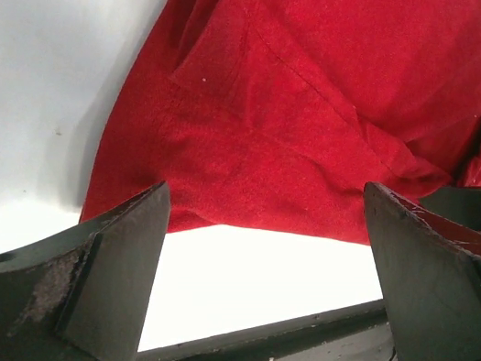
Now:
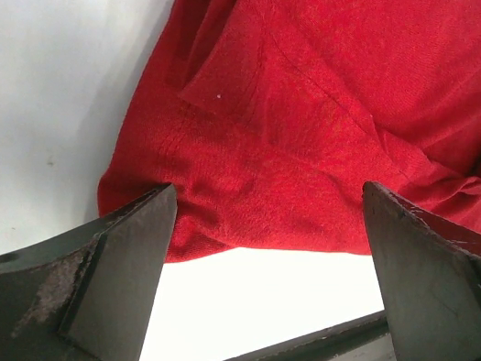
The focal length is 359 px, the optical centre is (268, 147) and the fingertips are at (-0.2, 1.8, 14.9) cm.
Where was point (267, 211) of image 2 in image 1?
[253, 193]
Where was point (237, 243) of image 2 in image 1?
[223, 221]
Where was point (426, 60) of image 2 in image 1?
[409, 58]
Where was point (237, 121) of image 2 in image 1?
[221, 103]
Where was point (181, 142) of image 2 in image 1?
[171, 122]
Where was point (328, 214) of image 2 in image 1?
[311, 198]
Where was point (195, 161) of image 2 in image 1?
[183, 141]
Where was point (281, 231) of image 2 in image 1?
[266, 212]
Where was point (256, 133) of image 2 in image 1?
[238, 115]
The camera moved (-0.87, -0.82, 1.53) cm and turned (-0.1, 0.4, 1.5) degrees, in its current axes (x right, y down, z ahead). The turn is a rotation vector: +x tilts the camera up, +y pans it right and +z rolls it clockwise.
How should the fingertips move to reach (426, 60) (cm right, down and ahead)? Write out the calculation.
Match in image 1: (409, 58)
Lens distortion: small
With the camera's turn undone = (409, 58) rotated by (0.1, -0.4, -1.5) degrees = (404, 54)
Disparity in x = 404 - 426 = -22 px
Pixels from centre = 404 - 268 = 136 px
Depth = (focal length · move right - pixels from centre · move ahead) / disparity = (359 · (-0.87) - 136 · 1.53) / (-22) = (-312.33 - 208.08) / (-22) = -520.41 / (-22) = 23.7 cm
Right of the camera = (x - centre x) · depth / focal length = (426 - 268) · 23.7 / 359 = 10.4 cm
Down from the camera = (y - centre y) · depth / focal length = (60 - 147) · 23.7 / 359 = -5.7 cm
Offset = (right, down, depth) - fingertips = (10.4, -5.7, 23.7) - (-0.2, 1.8, 14.9) = (10.6, -7.5, 8.8) cm
If I closed now, would that point be between the fingertips? no
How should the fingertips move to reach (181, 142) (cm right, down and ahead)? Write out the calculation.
Match in image 1: (171, 122)
Lens distortion: small
With the camera's turn undone = (171, 122) rotated by (0.1, -0.4, -1.5) degrees = (168, 124)
Disparity in y = 124 - 142 = -18 px
Pixels from centre = 124 - 147 = -23 px
Depth = (focal length · move down - pixels from centre · move ahead) / disparity = (359 · (-0.82) - (-23) · 1.53) / (-18) = (-294.38 - (-35.19)) / (-18) = -259.19 / (-18) = 14.4 cm
Right of the camera = (x - centre x) · depth / focal length = (181 - 268) · 14.4 / 359 = -3.5 cm
Down from the camera = (y - centre y) · depth / focal length = (142 - 147) · 14.4 / 359 = -0.2 cm
Offset = (right, down, depth) - fingertips = (-3.5, -0.2, 14.4) - (-0.2, 1.8, 14.9) = (-3.3, -2.0, -0.5) cm
If I closed now, would that point be between the fingertips? maybe
